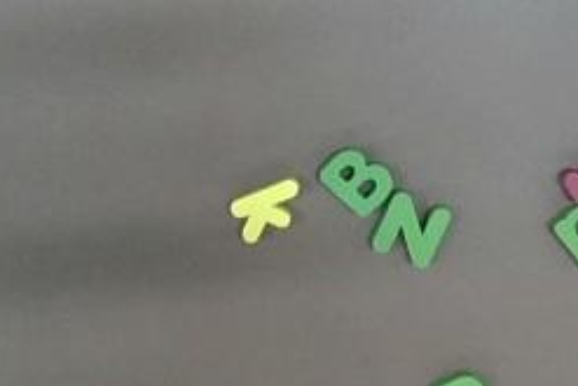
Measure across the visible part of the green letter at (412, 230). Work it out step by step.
Physical size ≈ 3.0 cm
Edge pixels: (383, 218), (441, 242)
Size in pixels = sqrt((441 - 383)^2 + (242 - 218)^2) = 63 px
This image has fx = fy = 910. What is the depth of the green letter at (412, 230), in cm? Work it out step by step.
Depth = focal length * physical size / size in pixels = 910 * 3.0 / 63 = 43.3 cm
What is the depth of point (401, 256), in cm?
44.0
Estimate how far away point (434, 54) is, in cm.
41.4
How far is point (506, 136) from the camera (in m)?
0.425
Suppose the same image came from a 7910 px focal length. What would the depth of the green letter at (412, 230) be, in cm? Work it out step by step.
Depth = focal length * physical size / size in pixels = 7910 * 3.0 / 63 = 376.7 cm
